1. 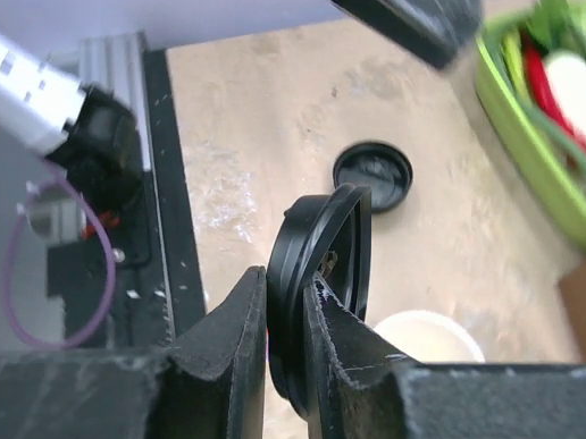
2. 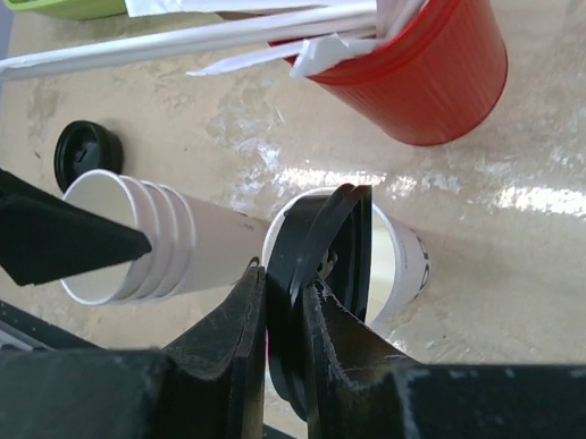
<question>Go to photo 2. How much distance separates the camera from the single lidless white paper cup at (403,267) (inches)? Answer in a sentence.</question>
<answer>As far as I can tell, the single lidless white paper cup at (403,267) is 9.5 inches from the camera.</answer>
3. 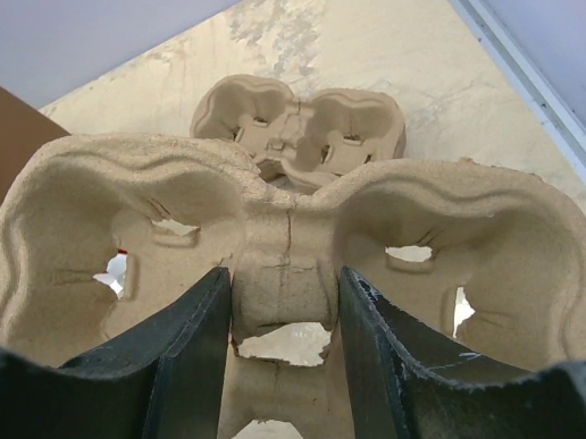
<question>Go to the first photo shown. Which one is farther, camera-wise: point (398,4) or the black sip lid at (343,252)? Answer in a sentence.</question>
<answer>For point (398,4) versus the black sip lid at (343,252), the deeper object is the black sip lid at (343,252).</answer>
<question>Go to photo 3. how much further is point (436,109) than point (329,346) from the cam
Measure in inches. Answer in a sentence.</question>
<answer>From the viewpoint, point (436,109) is farther than point (329,346) by approximately 12.9 inches.</answer>
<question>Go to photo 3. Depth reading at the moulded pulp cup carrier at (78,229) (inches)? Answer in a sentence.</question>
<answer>The camera is separated from the moulded pulp cup carrier at (78,229) by 6.8 inches.</answer>
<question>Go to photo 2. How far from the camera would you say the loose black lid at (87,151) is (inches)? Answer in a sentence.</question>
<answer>Measured from the camera, the loose black lid at (87,151) is 20.9 inches away.</answer>
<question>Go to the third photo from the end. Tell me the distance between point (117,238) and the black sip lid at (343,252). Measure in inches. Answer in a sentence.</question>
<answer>Point (117,238) and the black sip lid at (343,252) sit about 15.9 inches from each other.</answer>
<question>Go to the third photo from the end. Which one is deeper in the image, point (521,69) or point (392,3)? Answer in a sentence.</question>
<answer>Between point (392,3) and point (521,69), the more distant from the lens is point (521,69).</answer>
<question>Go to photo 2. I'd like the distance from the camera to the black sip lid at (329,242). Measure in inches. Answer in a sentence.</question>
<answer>Relative to the camera, the black sip lid at (329,242) sits at a depth of 5.3 inches.</answer>
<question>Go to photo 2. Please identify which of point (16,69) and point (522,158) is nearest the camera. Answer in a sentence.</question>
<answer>Of point (16,69) and point (522,158), the camera is closer to point (16,69).</answer>
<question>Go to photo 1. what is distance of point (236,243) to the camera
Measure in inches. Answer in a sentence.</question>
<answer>Point (236,243) lies at roughly 20.5 inches from the camera.</answer>
